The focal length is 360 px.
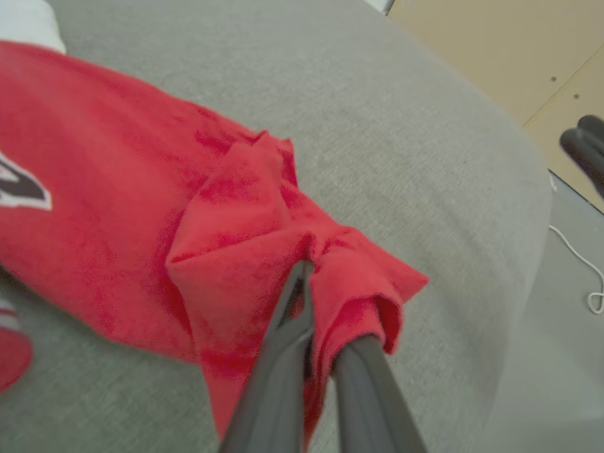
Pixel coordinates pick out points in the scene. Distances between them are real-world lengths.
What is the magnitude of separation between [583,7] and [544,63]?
15.0 centimetres

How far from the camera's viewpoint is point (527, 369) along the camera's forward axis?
0.699 m

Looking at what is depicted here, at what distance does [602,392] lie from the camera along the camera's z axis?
2.369 feet

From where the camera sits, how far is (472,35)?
0.981m

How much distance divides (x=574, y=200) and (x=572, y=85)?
0.405m

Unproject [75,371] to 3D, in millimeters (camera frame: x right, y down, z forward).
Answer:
(-84, 54, 135)

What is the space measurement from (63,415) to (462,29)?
1191 millimetres

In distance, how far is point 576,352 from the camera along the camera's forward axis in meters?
0.765

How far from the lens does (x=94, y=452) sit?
0.124m

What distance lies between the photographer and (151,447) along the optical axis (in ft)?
0.433

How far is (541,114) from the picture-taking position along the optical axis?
1.018 m

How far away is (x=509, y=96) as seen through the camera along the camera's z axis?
3.383 ft

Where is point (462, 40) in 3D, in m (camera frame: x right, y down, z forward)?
(0.458, -0.532, 1.003)

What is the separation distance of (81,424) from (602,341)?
3.457 feet

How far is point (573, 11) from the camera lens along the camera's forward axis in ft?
2.761

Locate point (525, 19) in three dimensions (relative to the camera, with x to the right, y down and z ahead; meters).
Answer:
(0.584, -0.542, 0.901)
